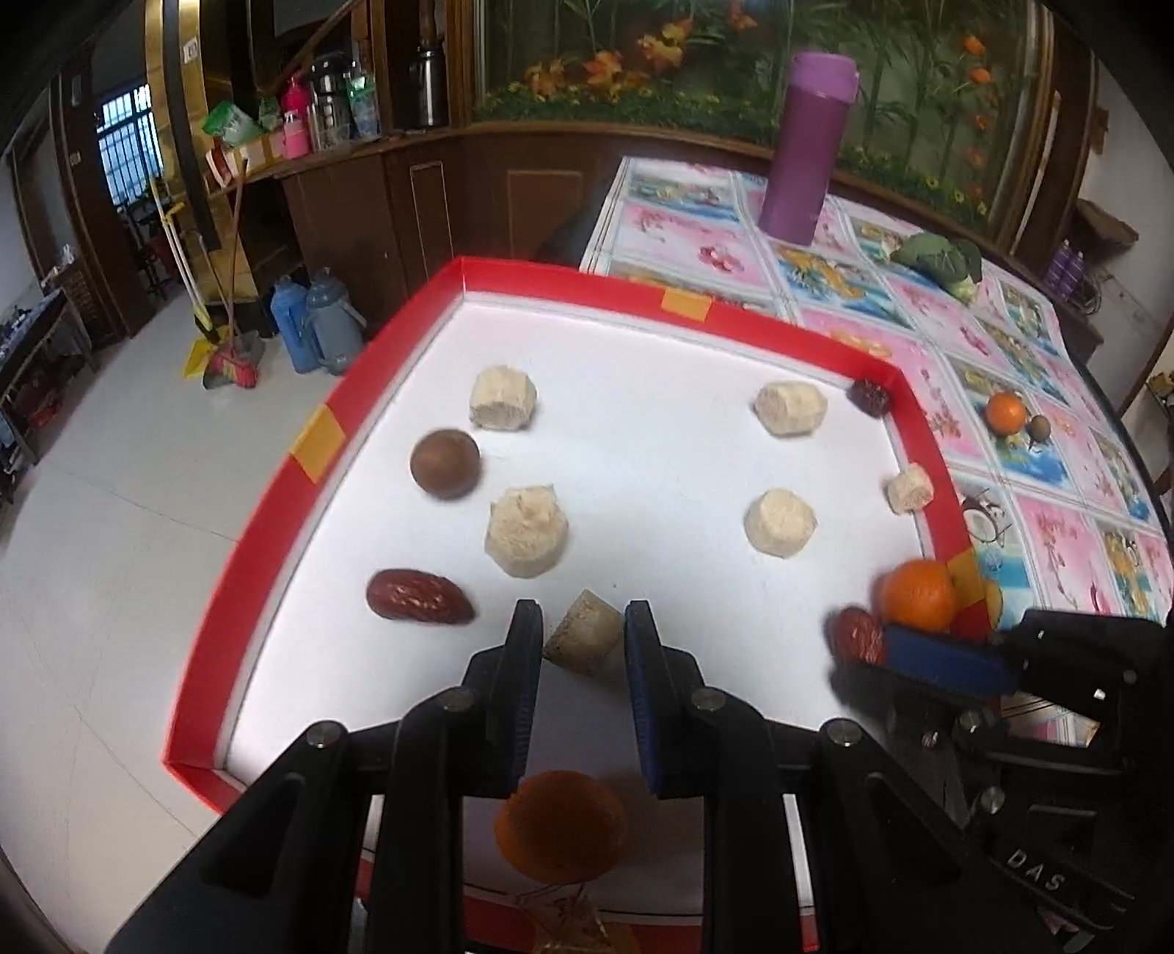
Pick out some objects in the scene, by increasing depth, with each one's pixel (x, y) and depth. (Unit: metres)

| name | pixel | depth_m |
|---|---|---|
| red date | [398, 594] | 0.124 |
| brown round nut | [445, 463] | 0.145 |
| red and white tray | [753, 478] | 0.178 |
| blue plastic thermos | [288, 301] | 1.170 |
| blue plastic thermos | [332, 326] | 1.247 |
| broom | [237, 367] | 1.341 |

